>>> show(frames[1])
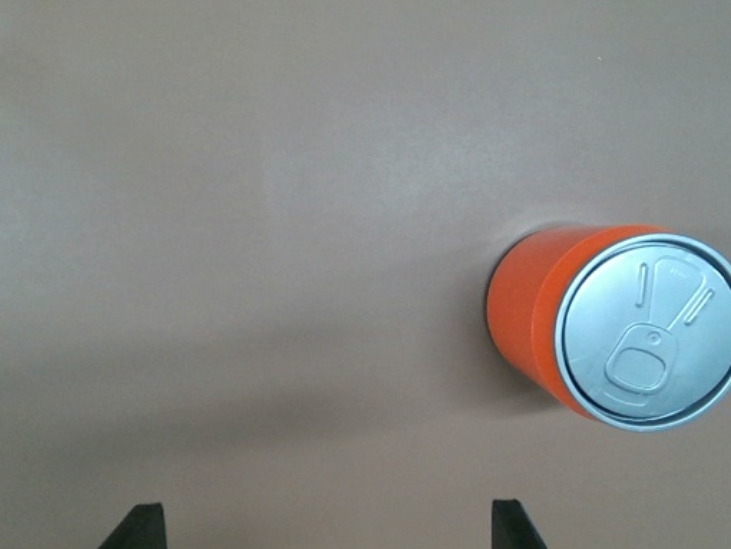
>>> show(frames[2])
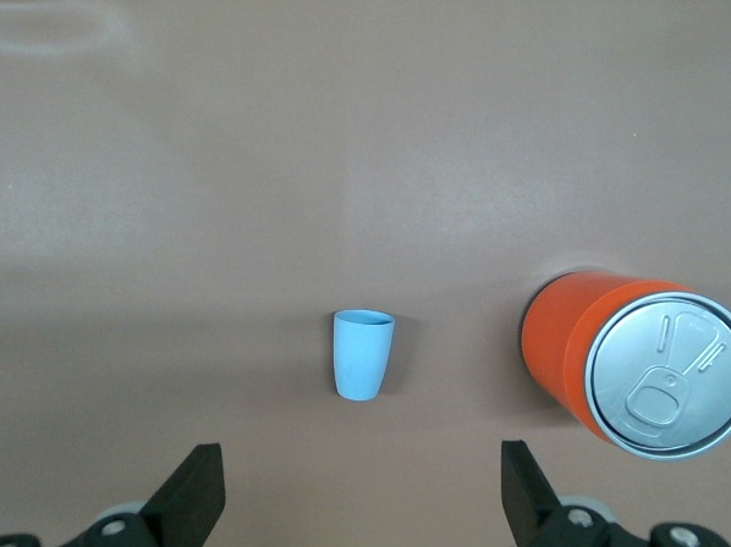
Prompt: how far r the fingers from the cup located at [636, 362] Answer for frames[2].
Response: Distance from the fingertips to the cup located at [636, 362]: 372 mm.

